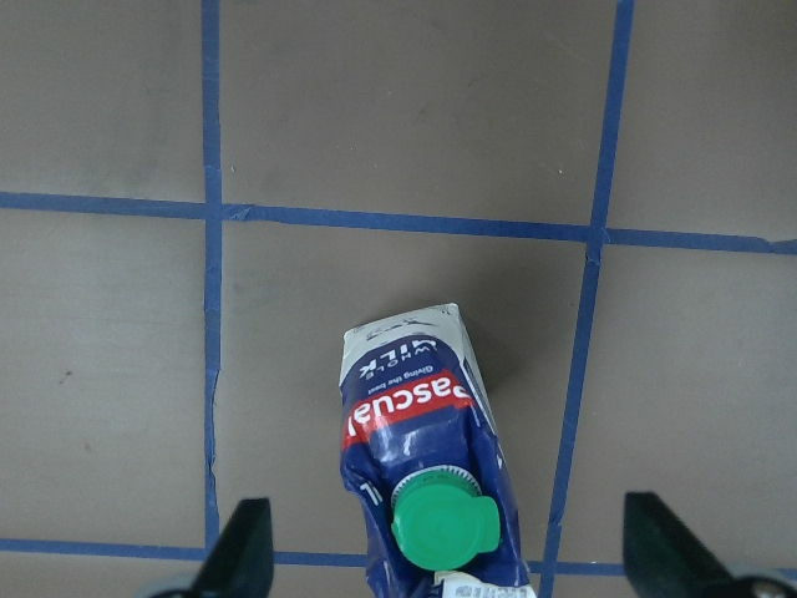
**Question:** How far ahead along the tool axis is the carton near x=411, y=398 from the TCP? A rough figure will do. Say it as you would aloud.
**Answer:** five centimetres

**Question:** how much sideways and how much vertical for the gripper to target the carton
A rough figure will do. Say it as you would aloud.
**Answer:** left: one centimetre / up: two centimetres

